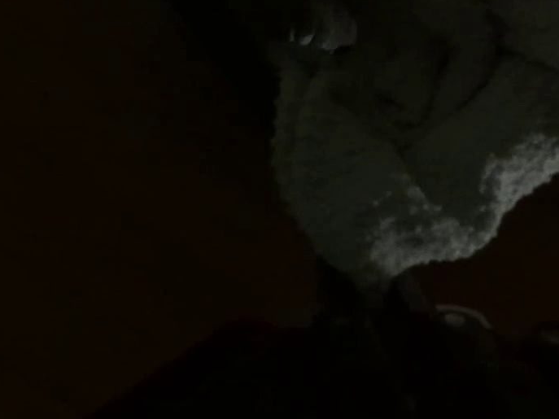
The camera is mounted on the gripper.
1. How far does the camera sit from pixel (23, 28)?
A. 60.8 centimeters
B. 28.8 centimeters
B. 28.8 centimeters
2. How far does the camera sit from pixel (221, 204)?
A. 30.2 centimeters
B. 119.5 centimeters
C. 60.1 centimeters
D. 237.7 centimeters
A. 30.2 centimeters
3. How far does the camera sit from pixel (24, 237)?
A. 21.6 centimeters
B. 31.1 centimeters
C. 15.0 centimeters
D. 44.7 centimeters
B. 31.1 centimeters
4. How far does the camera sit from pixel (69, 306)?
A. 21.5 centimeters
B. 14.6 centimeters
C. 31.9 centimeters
C. 31.9 centimeters
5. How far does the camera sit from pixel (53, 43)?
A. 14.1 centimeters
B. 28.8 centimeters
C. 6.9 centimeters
B. 28.8 centimeters
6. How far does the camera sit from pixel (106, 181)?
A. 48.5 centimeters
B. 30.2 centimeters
B. 30.2 centimeters
